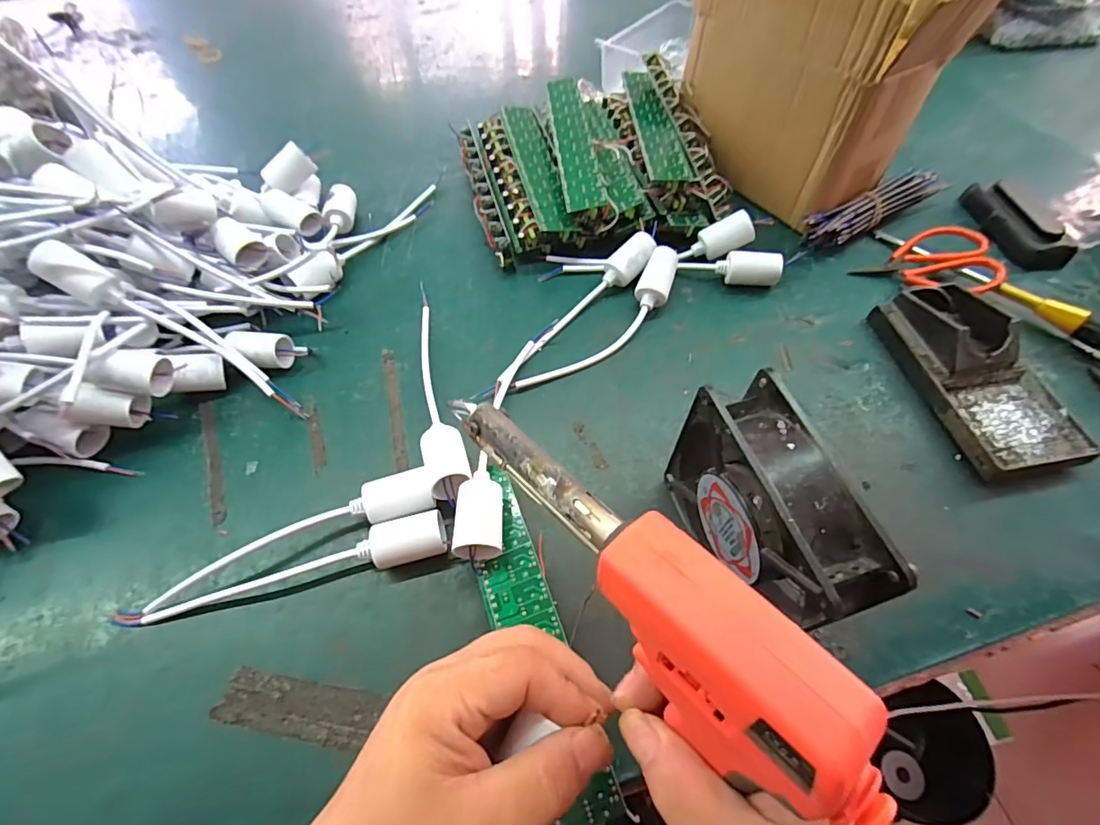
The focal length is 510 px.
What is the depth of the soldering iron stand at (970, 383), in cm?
38.0
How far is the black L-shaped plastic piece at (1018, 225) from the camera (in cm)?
47.7
